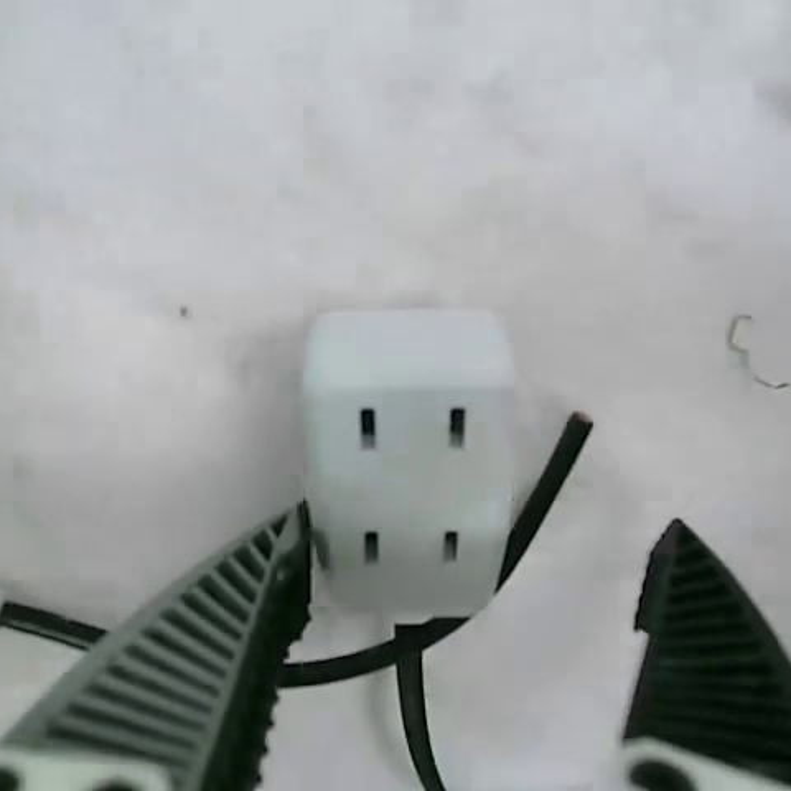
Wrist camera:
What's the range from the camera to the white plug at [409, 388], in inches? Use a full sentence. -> From where the picture was taken, the white plug at [409, 388] is about 4.0in away.
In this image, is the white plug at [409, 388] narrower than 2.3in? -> yes
